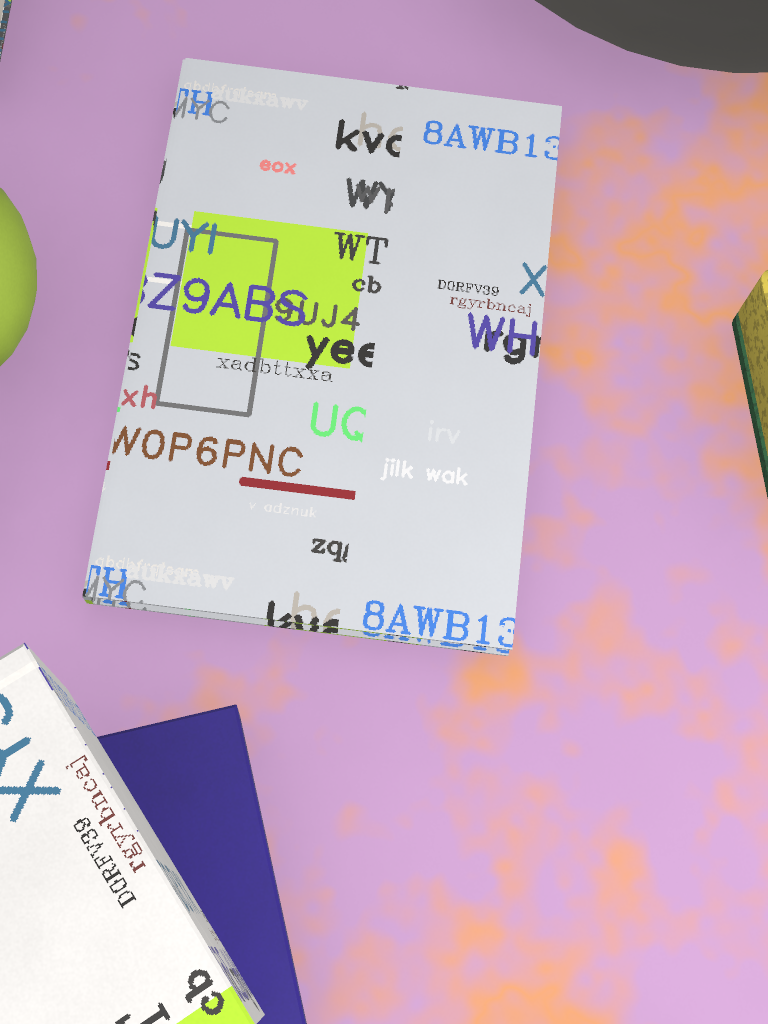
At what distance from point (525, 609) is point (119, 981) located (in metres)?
0.160

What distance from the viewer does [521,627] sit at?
402mm

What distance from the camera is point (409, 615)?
1.286 feet

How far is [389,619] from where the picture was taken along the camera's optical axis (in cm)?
39.1

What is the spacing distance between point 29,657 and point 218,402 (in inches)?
4.65

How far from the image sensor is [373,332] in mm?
417

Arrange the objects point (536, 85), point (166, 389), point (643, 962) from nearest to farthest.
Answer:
point (643, 962), point (166, 389), point (536, 85)

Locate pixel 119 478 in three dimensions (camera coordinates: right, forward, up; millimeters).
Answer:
(-74, 400, 9)

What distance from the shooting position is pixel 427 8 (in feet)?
1.516

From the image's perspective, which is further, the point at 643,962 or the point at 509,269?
the point at 509,269

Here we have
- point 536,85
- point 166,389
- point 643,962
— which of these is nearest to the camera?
point 643,962

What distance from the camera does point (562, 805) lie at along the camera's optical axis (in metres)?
0.388

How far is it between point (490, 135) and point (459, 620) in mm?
153

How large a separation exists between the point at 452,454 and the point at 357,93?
0.397 ft

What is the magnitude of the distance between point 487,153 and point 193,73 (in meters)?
0.094

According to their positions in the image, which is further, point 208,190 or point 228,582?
point 208,190

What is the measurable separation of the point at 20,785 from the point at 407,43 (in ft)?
0.892

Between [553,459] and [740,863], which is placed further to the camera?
[553,459]

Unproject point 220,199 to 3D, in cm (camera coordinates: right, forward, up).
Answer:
(-4.9, 42.8, 9.3)

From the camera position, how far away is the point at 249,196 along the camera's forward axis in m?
0.428

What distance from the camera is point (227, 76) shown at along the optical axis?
1.445 ft

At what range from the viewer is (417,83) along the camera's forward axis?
0.453m

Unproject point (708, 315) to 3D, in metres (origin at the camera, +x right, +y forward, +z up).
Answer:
(0.098, 0.434, 0.060)
